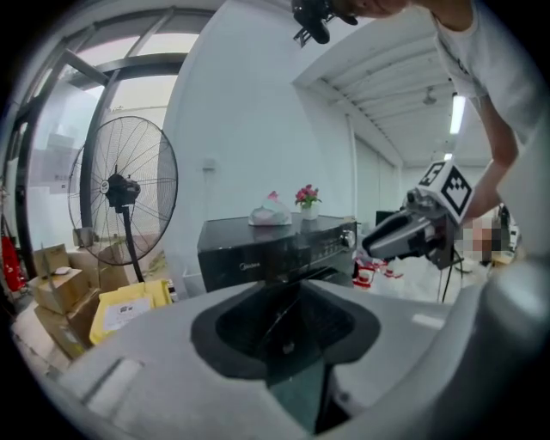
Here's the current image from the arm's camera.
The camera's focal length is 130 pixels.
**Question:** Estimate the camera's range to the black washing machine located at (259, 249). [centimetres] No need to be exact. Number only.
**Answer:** 29

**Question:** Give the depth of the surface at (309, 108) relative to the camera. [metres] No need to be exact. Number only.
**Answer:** 1.23

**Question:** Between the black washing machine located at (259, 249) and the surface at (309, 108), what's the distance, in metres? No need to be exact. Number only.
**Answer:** 1.71

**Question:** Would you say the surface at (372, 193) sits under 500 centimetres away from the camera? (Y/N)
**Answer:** Y.

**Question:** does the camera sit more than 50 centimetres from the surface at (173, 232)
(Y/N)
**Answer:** Y.

